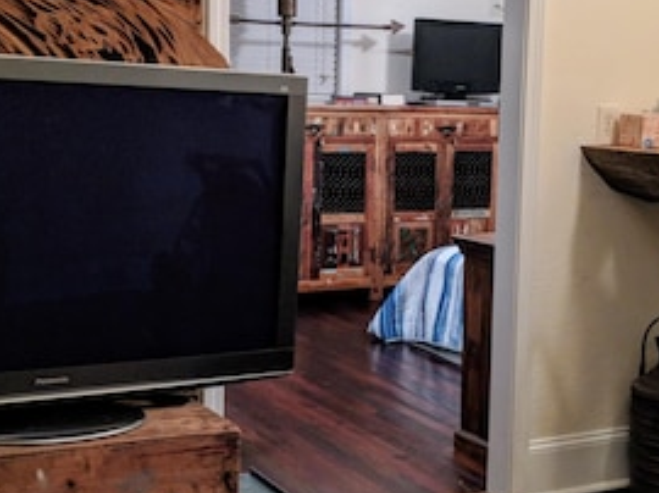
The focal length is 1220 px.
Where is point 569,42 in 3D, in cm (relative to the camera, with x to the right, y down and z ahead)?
(70, -60, 351)

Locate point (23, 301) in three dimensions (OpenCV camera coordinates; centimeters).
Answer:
(-61, 11, 248)

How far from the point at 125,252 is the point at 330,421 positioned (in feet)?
6.66

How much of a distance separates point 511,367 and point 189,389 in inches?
47.3

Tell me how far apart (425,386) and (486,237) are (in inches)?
40.6

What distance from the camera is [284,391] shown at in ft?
15.9

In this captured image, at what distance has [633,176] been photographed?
3462 millimetres

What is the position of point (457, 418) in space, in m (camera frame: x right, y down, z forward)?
(0.48, 0.64, 4.51)

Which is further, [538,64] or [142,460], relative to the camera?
[538,64]

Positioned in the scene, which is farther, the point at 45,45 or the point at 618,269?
the point at 618,269

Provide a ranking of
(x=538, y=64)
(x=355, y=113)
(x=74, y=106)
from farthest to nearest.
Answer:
(x=355, y=113) → (x=538, y=64) → (x=74, y=106)

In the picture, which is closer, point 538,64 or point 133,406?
point 133,406

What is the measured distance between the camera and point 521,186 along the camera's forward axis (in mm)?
3507

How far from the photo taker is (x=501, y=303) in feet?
11.8

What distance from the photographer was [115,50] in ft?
9.55

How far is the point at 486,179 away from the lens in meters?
7.05

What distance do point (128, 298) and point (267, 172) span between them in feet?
1.32

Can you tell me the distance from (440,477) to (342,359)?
1.64m

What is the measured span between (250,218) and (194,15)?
622mm

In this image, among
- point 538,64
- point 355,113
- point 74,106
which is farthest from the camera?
point 355,113

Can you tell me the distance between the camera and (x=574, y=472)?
3.71 metres

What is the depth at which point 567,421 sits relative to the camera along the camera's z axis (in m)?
3.69

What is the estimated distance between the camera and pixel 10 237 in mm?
2449
